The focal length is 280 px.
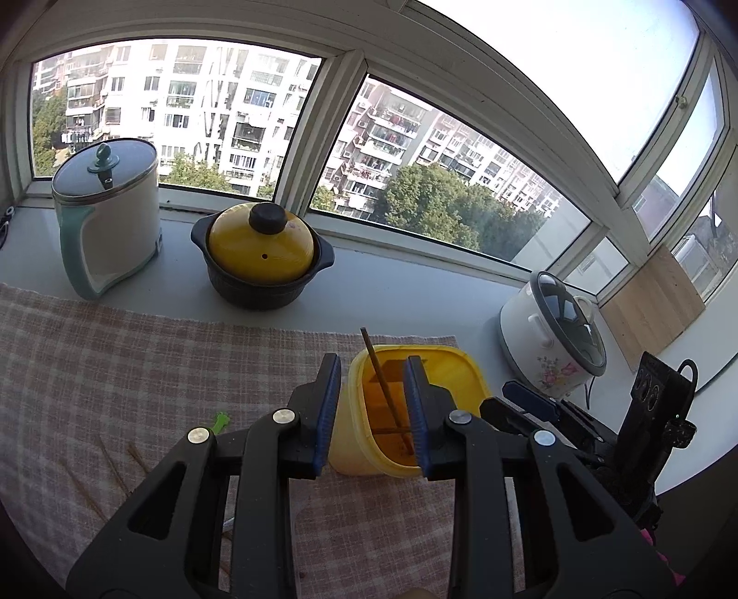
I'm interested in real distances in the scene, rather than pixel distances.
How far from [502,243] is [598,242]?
400mm

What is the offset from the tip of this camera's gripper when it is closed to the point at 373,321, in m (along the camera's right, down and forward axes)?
(0.006, 0.014, 0.324)

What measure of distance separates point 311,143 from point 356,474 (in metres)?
0.453

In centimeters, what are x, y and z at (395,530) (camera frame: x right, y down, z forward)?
(2.9, 28.1, 24.3)

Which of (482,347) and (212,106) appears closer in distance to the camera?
(212,106)

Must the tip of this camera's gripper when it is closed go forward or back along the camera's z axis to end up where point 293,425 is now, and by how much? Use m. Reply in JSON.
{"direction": "back", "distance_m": 0.057}

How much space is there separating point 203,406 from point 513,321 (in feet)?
1.771

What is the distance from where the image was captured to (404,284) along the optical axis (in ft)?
1.817

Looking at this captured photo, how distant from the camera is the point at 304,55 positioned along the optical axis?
0.299 metres

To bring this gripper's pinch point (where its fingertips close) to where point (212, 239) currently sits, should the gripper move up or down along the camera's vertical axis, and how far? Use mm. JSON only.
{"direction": "up", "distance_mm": 98}

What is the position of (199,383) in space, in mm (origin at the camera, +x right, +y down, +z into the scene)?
(-195, 106, 271)

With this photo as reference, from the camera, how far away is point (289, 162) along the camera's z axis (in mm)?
420

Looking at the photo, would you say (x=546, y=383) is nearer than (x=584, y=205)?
Yes

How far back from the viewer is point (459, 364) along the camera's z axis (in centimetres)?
28.5

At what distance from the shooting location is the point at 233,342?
1.061ft

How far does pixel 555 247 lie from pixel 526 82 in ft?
1.948

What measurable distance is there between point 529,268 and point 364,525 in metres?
0.899

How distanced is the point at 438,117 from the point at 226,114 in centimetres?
36.1

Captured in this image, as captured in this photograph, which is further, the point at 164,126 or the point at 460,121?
the point at 460,121

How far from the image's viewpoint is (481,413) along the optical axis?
0.183 meters

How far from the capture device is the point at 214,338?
31.4 centimetres

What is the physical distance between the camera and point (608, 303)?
112.2cm

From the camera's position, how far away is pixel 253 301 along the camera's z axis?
0.344 m

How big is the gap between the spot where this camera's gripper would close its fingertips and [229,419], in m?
0.228

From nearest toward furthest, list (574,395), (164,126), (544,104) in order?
1. (164,126)
2. (544,104)
3. (574,395)

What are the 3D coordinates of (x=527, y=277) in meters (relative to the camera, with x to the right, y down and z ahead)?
(0.522, -0.045, 0.841)

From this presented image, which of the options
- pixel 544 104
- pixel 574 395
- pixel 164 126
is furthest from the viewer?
pixel 574 395
